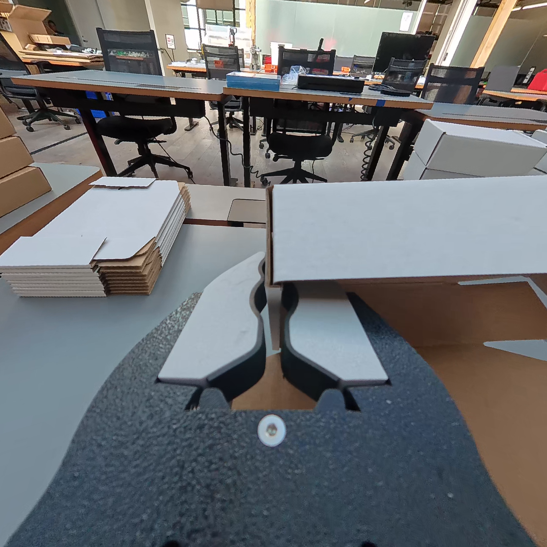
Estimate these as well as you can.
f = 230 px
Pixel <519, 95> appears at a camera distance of 335.5 cm.
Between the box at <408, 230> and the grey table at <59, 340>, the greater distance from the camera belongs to the grey table.
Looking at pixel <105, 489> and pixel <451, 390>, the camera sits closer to pixel <105, 489>.
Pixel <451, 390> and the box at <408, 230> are 13.3 cm apart.
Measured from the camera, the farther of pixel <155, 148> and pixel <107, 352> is pixel <155, 148>.
